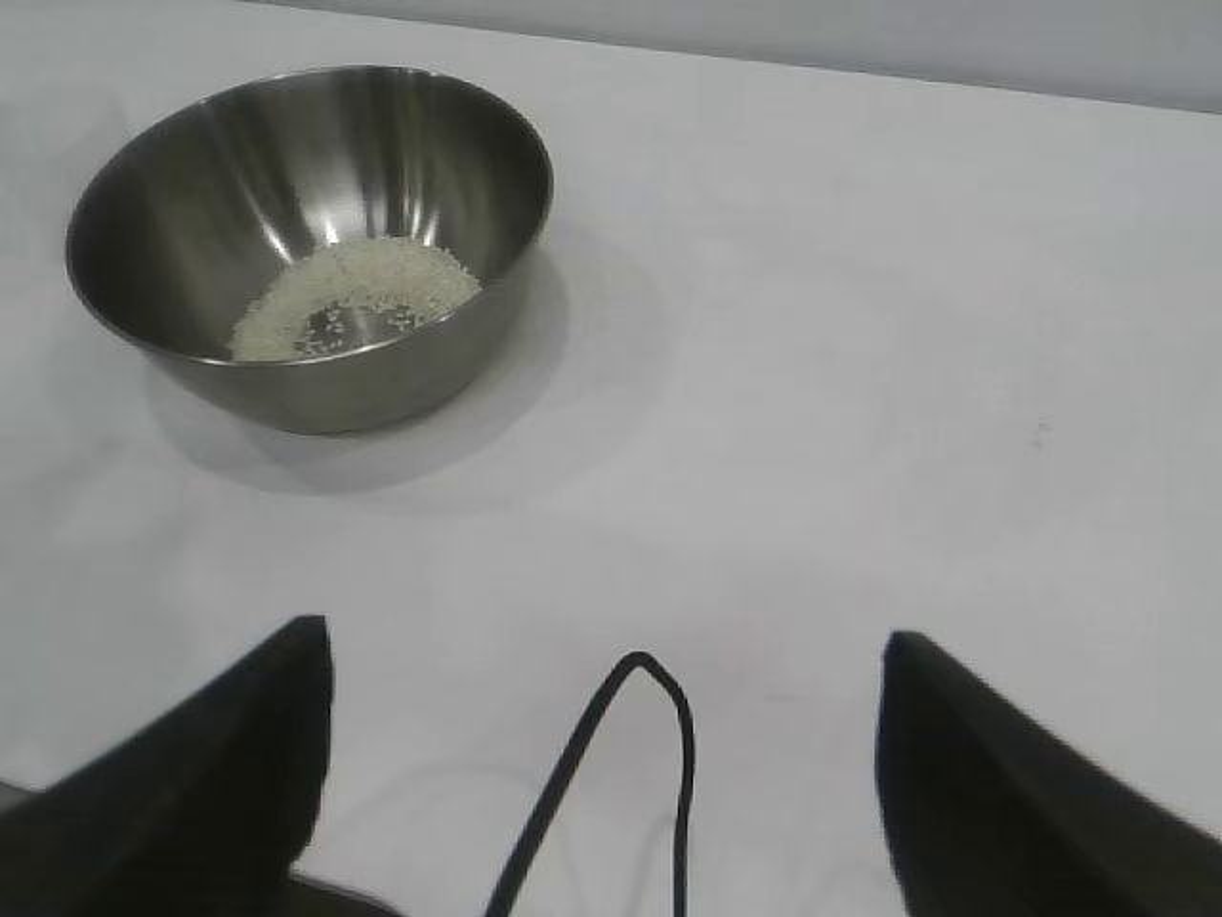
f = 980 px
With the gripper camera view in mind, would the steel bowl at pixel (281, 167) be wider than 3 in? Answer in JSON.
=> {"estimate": true}
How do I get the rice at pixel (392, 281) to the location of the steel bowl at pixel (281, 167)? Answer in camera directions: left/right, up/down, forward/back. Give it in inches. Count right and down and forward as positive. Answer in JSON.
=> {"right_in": -2.2, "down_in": -2.3, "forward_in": -0.3}
